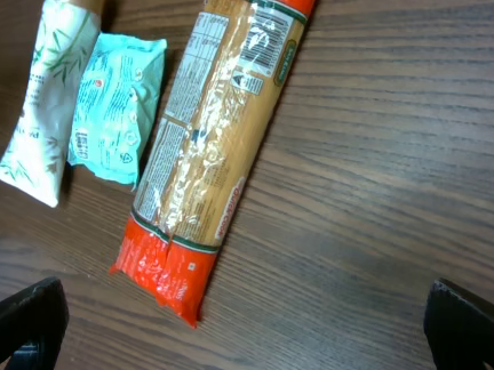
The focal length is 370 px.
Relative to the end effector, the green packet falls on the left.
The along-axis distance from the fingertips to the white tube works out to 246mm.
In the left-right direction, the white tube is displaced from the claw by 207mm to the left.
Moving straight along its axis, the tool tip reaches the level of the green packet after 238mm.
